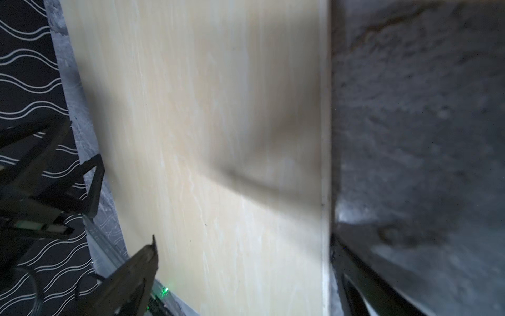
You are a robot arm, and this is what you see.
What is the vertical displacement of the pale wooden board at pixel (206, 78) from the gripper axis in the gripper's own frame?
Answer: up: 7.8 cm
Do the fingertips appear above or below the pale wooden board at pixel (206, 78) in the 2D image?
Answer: below
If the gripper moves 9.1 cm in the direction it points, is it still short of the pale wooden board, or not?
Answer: no
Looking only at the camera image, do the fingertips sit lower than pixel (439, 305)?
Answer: no
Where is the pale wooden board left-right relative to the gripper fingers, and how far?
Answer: left: 2.5 cm
